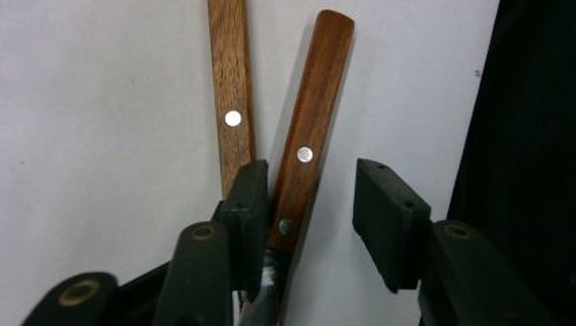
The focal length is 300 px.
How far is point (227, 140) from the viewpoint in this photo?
0.372 ft

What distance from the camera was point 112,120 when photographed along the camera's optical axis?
122 millimetres

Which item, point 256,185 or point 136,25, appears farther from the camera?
point 136,25

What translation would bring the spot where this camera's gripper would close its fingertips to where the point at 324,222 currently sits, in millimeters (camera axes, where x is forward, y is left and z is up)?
(7, -4, -17)

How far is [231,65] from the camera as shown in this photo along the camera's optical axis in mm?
115

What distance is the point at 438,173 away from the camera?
123 mm

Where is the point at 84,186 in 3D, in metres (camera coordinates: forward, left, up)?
(0.119, 0.082, -0.010)

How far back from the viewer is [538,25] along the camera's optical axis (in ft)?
0.475

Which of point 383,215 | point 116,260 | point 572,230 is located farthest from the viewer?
point 572,230

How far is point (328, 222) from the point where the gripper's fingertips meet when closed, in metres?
0.020

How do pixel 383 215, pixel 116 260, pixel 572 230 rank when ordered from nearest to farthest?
pixel 383 215, pixel 116 260, pixel 572 230

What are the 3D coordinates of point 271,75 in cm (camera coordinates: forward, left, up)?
(12.6, 0.7, 3.7)

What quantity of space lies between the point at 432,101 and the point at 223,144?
91mm

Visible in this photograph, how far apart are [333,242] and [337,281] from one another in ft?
0.051

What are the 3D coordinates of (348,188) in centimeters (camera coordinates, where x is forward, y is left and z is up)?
(12.1, -2.5, -1.1)

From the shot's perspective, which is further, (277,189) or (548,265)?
(548,265)

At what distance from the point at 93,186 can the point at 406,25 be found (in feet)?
0.496

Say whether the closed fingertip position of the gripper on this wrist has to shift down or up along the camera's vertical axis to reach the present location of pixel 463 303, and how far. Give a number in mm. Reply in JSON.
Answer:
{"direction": "down", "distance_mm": 18}

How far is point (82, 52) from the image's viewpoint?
4.94 inches

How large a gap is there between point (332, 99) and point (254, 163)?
0.042m

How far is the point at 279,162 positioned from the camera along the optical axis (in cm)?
12.2

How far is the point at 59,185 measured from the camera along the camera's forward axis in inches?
4.66

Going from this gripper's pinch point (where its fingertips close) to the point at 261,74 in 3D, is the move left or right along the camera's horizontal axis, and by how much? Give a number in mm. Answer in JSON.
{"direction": "left", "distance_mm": 21}

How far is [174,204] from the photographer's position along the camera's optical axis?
11.9 cm

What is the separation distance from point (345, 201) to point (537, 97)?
4.71 inches

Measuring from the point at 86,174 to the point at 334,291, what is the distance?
0.111m

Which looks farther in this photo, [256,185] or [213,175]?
[213,175]
